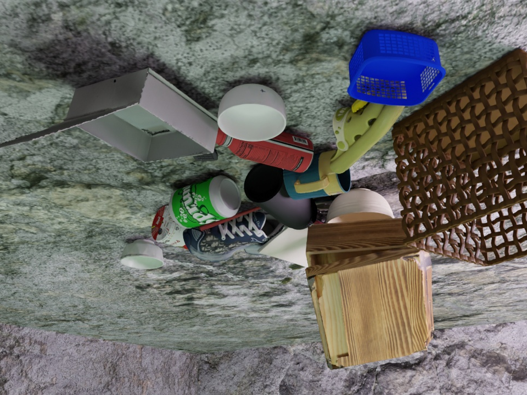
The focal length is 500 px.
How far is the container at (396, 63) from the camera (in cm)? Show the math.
Edges: (349, 71), (445, 71)
Actual span across the line of sight ≈ 12.9 cm
Span in pixels = 445 - 349 = 96 px
Distance from the camera = focal length · actual span / span in pixels = 500 · 12.9 / 96 = 67.2 cm
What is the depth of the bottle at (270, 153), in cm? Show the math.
Edges: (217, 132), (312, 158)
Actual span across the line of sight ≈ 16.7 cm
Span in pixels = √((312 - 217)² + (158 - 132)²) = 98 px
Distance from the camera = focal length · actual span / span in pixels = 500 · 16.7 / 98 = 85.2 cm
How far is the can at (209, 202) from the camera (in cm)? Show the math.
Edges: (171, 215), (240, 192)
Actual span across the line of sight ≈ 15.1 cm
Span in pixels = √((240 - 171)² + (215 - 192)²) = 73 px
Distance from the camera = focal length · actual span / span in pixels = 500 · 15.1 / 73 = 103.4 cm
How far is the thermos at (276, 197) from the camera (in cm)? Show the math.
Edges: (249, 171), (314, 221)
Actual span across the line of sight ≈ 17.1 cm
Span in pixels = √((314 - 249)² + (221 - 171)²) = 82 px
Distance from the camera = focal length · actual span / span in pixels = 500 · 17.1 / 82 = 104.3 cm
